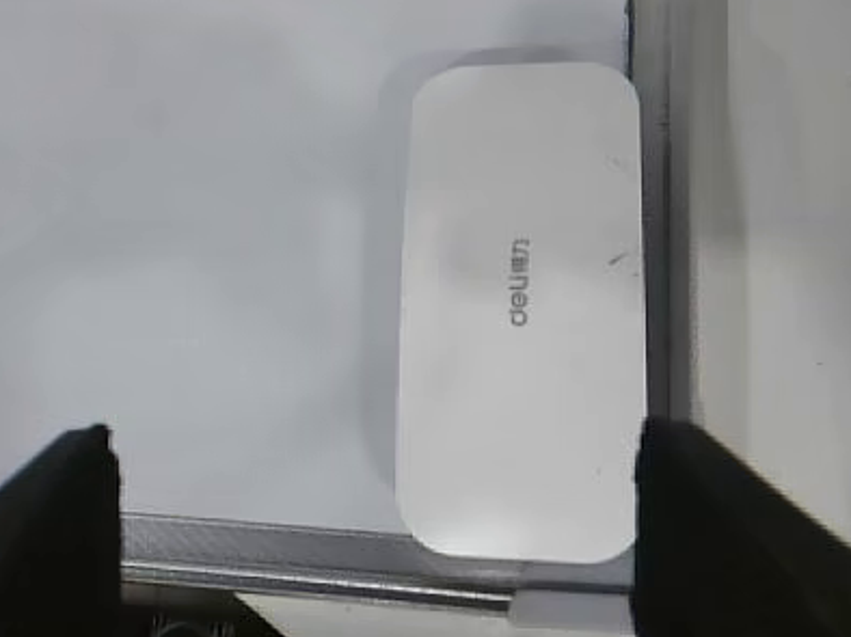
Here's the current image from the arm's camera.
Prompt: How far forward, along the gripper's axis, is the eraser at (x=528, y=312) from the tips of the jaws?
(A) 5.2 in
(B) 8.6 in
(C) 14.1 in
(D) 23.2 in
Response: (A) 5.2 in

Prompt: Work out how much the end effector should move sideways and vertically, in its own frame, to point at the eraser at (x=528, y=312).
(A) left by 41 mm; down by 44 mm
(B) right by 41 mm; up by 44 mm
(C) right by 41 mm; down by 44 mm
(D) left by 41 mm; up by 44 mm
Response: (C) right by 41 mm; down by 44 mm

